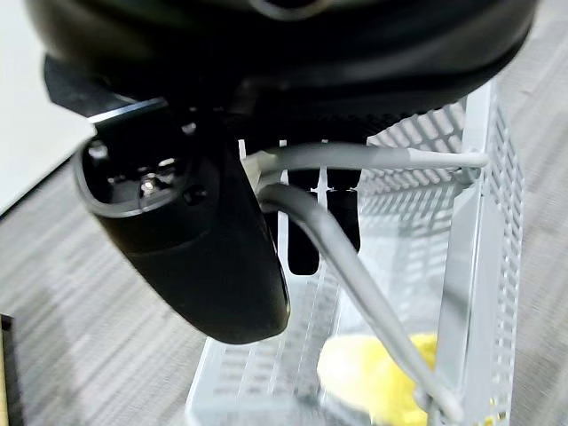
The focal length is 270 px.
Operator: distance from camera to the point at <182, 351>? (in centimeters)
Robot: The point at <182, 351> has a depth from the camera of 79.9 centimeters.
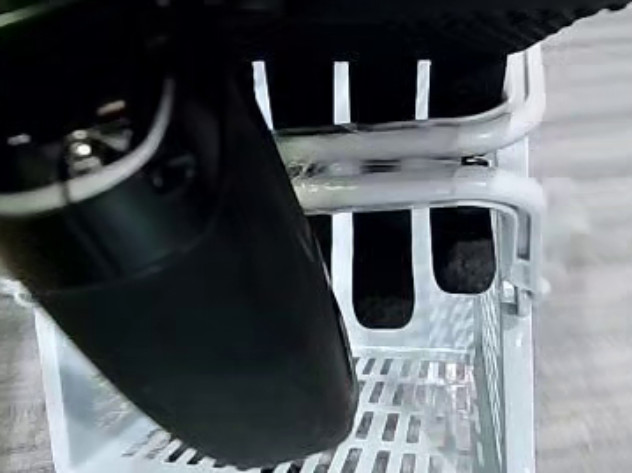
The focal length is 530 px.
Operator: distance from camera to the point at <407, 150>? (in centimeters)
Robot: The point at <407, 150> has a depth from the camera of 11.3 centimeters.
